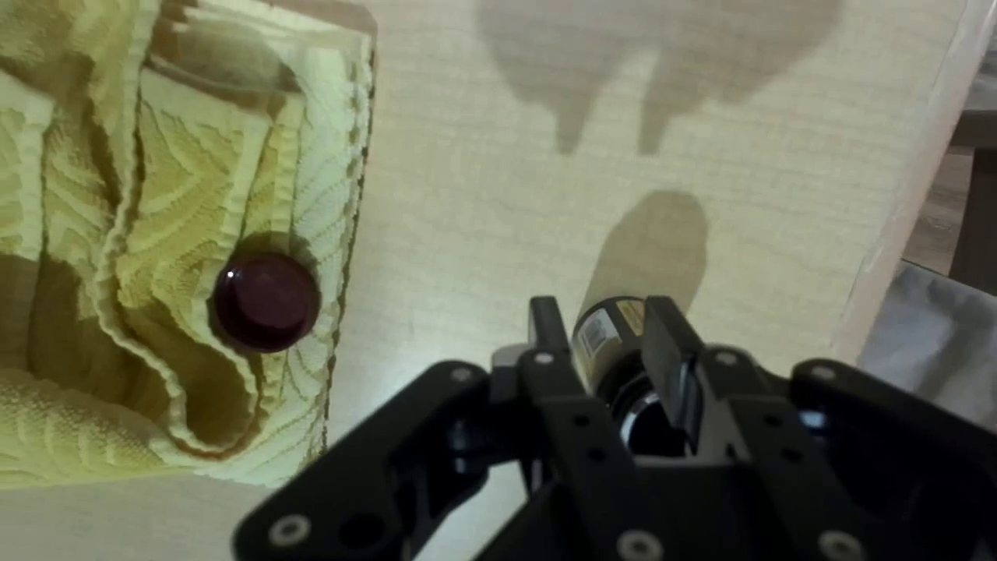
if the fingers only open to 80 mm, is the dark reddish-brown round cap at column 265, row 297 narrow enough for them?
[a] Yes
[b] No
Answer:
a
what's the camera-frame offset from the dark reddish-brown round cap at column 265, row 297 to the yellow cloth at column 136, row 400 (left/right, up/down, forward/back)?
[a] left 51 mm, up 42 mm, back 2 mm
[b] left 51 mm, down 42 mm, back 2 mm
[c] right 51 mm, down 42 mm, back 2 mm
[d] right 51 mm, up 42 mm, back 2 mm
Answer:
b
